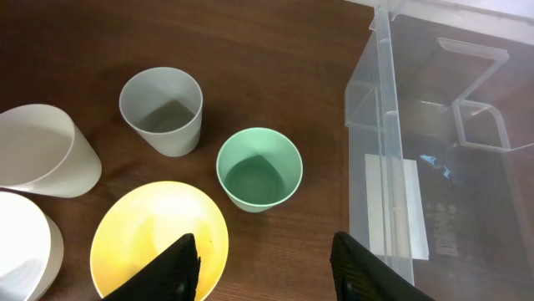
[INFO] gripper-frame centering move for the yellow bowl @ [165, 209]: 4.3 in left, 4.4 in down
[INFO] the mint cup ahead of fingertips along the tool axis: 8.2 in
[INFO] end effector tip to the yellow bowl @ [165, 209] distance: 8.9 in
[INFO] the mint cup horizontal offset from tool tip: 0.4 in left
